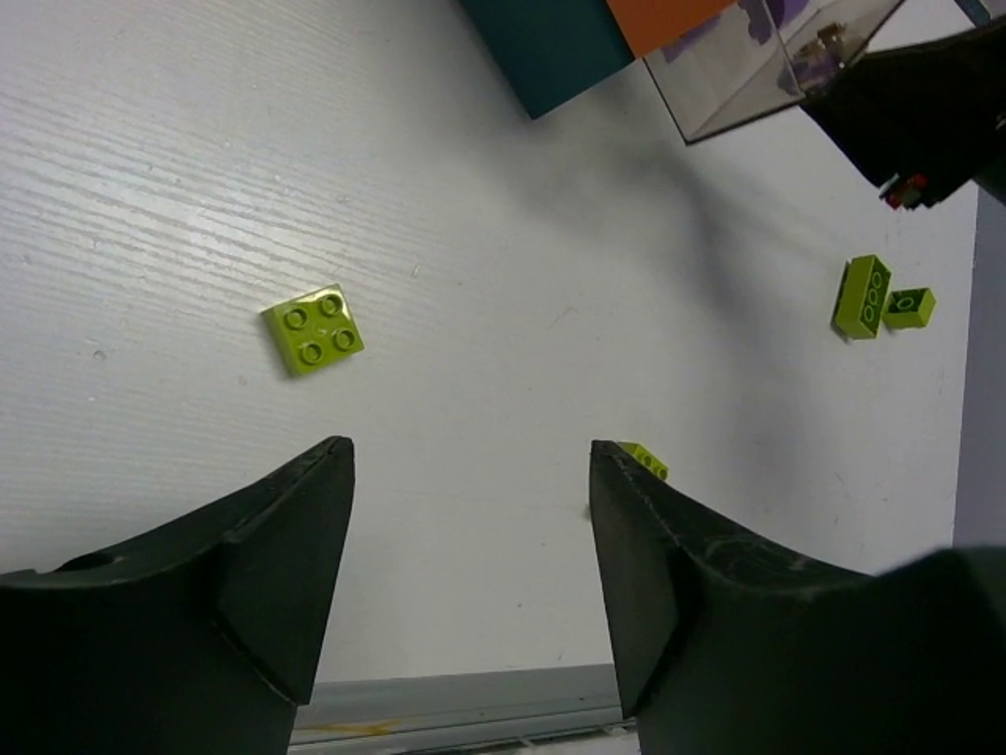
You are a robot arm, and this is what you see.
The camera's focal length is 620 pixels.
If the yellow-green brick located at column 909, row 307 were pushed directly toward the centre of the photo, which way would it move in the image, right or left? Left
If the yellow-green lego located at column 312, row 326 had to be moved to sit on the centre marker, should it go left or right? Right
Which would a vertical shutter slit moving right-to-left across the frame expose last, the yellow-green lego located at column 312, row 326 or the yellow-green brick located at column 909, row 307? The yellow-green lego
